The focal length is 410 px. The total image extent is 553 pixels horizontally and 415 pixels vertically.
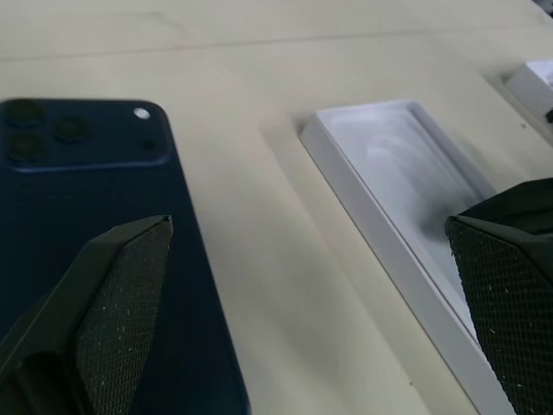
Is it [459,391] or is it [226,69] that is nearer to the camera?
[459,391]

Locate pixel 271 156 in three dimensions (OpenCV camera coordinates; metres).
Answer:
(-0.003, -0.029, 0.225)

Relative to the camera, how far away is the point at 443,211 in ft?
0.794

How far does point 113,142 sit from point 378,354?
0.149 m

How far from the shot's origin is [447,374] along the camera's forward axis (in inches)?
7.20

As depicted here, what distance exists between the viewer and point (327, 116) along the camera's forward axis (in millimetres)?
235

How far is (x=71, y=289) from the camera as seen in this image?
0.211 feet

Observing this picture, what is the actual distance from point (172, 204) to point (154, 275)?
0.087 metres

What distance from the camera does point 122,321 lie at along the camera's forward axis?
0.236ft

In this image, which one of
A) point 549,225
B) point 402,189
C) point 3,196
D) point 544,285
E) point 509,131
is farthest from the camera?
point 509,131

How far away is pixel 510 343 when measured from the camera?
7.8cm

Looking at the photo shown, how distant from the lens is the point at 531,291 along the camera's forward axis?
0.232ft

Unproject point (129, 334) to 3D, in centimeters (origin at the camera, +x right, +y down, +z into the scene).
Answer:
(-2.7, 2.3, 7.5)

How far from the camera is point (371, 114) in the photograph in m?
0.263

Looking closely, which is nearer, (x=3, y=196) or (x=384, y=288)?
(x=3, y=196)

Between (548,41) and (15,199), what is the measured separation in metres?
0.607

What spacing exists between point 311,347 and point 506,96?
1.071ft
